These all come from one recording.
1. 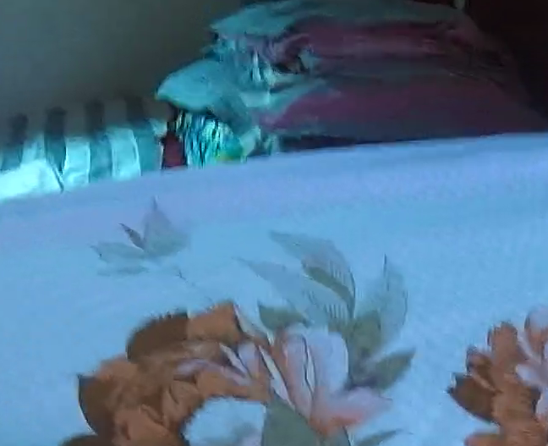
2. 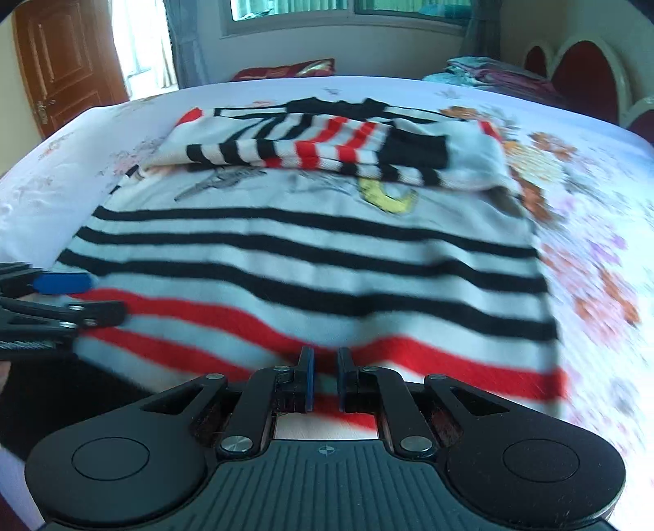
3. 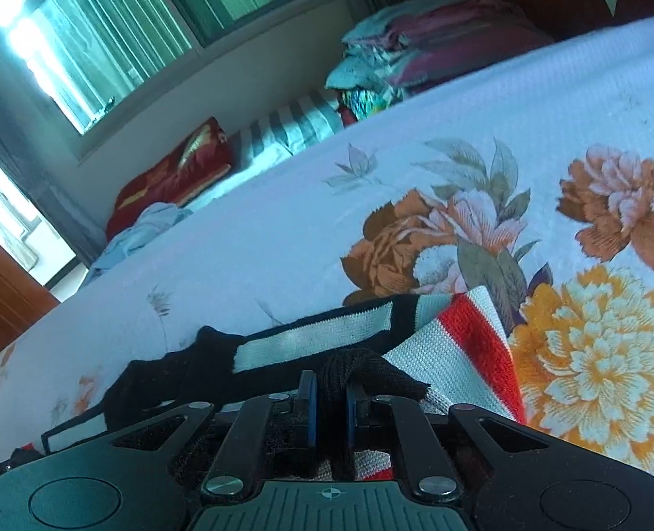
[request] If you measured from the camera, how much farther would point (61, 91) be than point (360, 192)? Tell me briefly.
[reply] I'd say 192.8 cm.
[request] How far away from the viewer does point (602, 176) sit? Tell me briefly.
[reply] I'd say 19.8 cm.
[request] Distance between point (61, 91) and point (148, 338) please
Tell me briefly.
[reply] About 332.6 cm.
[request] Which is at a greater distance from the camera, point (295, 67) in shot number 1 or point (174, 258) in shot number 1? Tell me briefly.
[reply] Looks like point (295, 67) in shot number 1.
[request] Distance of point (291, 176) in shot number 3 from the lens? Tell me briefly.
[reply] It's 38.0 cm away.
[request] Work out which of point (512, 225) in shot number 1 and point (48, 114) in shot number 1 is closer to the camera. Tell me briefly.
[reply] Point (512, 225) in shot number 1 is in front.
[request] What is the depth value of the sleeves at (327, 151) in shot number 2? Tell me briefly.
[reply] About 27.5 cm.
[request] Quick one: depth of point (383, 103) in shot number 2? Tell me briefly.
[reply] Roughly 40.3 cm from the viewpoint.
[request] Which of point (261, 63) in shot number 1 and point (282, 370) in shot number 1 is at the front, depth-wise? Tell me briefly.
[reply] Point (282, 370) in shot number 1 is closer to the camera.
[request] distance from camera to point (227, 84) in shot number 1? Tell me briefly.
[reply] It's 104.9 cm away.
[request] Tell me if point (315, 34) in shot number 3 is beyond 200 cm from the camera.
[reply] No.
